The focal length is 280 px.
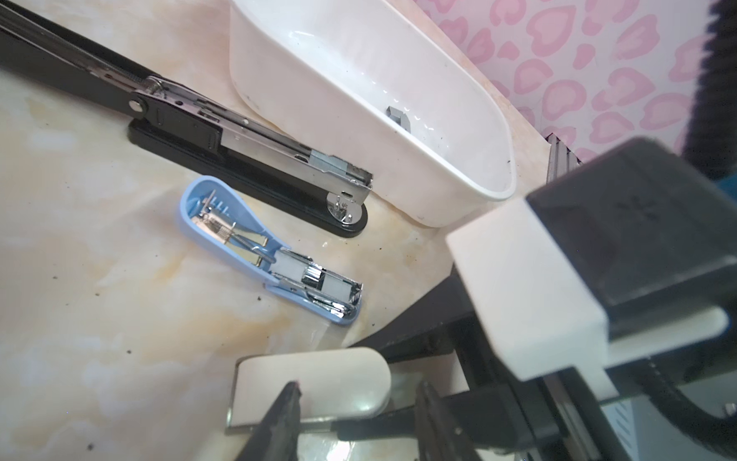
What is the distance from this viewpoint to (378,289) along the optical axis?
0.643ft

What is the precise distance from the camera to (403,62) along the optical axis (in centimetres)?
29.6

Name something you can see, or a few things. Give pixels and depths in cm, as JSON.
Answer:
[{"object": "white tray", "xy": [356, 99], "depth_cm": 17.0}]

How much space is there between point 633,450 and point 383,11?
17.03 inches

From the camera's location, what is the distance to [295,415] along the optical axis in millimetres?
82

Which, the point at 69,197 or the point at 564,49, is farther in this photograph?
the point at 564,49

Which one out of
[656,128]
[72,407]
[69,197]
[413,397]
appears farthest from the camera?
[656,128]

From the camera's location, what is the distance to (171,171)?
160 millimetres

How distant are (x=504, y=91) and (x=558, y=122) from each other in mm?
123

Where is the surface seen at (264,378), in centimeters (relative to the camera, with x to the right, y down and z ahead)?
(-4.2, 5.6, 11.0)

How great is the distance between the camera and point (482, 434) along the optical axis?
106mm

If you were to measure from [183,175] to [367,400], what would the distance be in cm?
15.3

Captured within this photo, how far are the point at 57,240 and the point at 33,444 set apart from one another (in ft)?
0.25

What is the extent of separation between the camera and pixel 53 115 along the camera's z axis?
0.461ft

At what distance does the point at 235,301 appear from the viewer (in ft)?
0.48

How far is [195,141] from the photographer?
161mm

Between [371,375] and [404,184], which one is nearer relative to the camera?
[371,375]

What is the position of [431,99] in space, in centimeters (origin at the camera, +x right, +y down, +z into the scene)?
(6.8, -13.3, 31.2)
